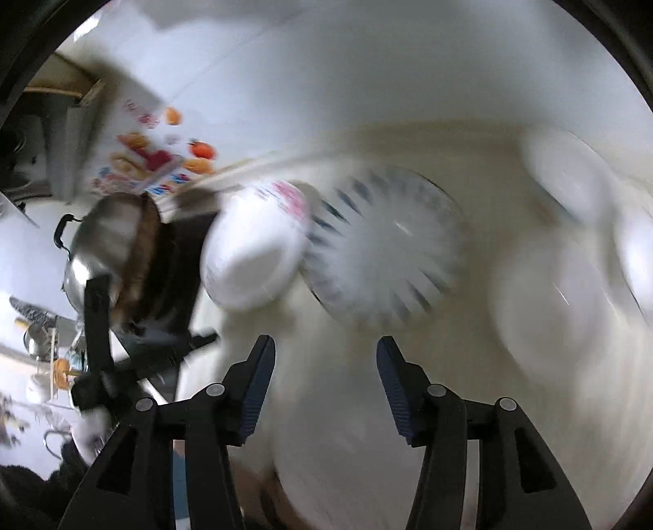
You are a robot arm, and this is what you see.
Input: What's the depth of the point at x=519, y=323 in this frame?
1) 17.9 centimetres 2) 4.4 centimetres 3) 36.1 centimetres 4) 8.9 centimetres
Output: 1
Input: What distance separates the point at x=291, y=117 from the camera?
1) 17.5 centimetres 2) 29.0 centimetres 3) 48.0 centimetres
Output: 2
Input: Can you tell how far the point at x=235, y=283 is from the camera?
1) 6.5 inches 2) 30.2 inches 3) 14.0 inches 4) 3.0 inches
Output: 3
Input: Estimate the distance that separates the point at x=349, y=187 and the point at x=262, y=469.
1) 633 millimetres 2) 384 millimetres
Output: 2
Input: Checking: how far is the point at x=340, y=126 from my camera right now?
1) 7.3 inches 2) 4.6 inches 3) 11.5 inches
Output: 3
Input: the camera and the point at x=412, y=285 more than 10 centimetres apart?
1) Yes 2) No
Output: 1
